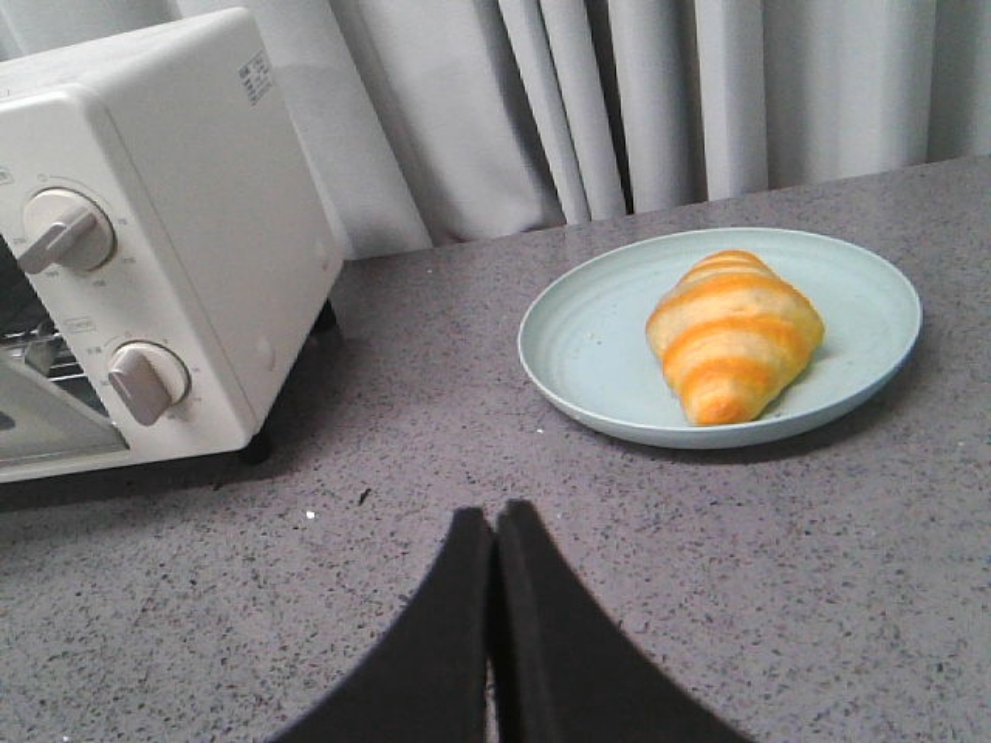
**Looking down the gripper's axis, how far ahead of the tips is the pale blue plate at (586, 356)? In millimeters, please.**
311 mm

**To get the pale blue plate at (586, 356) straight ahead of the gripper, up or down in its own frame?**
Down

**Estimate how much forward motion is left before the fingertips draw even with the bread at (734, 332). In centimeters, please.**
23.6 cm

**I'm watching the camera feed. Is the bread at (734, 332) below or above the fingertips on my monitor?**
Above

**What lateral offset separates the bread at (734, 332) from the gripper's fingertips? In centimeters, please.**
11.2 cm right

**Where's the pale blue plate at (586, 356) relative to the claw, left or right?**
Right

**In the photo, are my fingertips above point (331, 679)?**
Yes

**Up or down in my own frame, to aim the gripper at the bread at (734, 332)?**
Down

